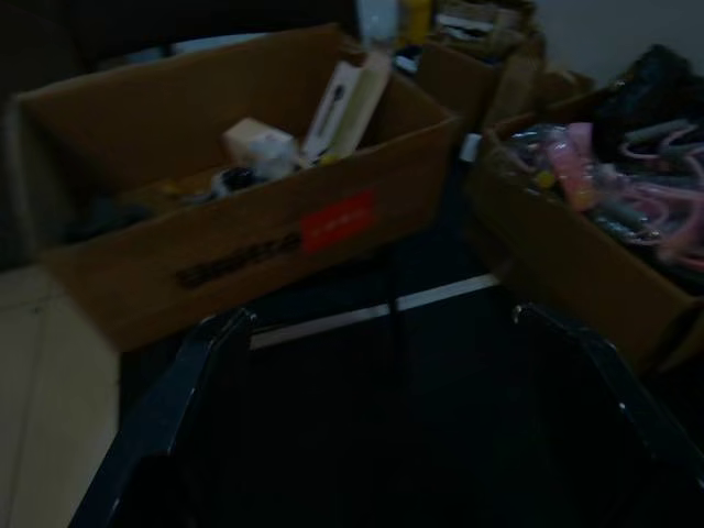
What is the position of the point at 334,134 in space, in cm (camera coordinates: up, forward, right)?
(18.2, 64.6, -3.1)

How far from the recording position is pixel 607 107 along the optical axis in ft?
3.015

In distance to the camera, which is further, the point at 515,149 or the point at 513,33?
the point at 513,33

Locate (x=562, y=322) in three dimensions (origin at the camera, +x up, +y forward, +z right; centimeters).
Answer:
(-1.3, 9.5, 4.3)

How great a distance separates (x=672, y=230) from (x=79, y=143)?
876 mm

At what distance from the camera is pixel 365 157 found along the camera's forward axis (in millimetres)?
469

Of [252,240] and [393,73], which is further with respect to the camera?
[393,73]

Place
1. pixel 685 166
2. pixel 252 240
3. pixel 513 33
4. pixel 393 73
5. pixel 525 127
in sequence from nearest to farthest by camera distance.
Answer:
pixel 252 240, pixel 393 73, pixel 685 166, pixel 525 127, pixel 513 33

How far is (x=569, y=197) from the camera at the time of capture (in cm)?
76.1

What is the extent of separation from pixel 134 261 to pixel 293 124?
41.6cm

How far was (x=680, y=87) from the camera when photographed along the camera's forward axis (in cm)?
85.7

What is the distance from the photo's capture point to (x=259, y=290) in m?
0.548

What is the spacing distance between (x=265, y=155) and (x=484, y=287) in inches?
25.88

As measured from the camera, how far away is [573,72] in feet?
3.936

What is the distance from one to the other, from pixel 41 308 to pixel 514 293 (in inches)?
42.71

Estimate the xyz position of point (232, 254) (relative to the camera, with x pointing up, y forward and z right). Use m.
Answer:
(0.007, 0.478, -0.132)

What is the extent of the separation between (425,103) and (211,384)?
1.748 ft

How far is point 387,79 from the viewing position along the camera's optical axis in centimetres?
59.8

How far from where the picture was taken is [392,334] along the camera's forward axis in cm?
90.2

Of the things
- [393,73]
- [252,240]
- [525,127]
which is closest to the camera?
[252,240]

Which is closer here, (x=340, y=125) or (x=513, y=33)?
(x=340, y=125)

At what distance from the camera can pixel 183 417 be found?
67 millimetres

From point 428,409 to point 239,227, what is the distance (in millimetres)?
578
